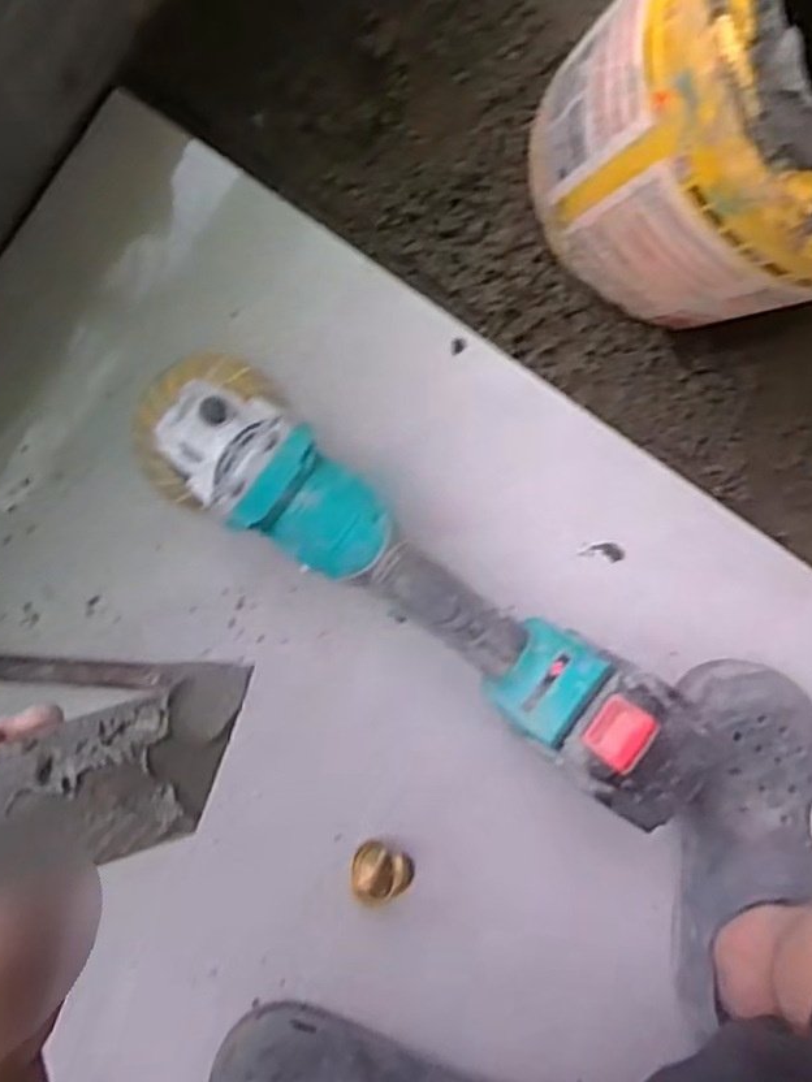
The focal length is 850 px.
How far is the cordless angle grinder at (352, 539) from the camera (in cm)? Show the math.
Edge pixels: (143, 398), (697, 786)
Actual size ≈ 39.9 cm
Size in pixels = √((697 - 143)² + (786 - 398)²) = 676 px
Depth = focal length × actual size / size in pixels = 850 × 39.9 / 676 = 50.2 cm
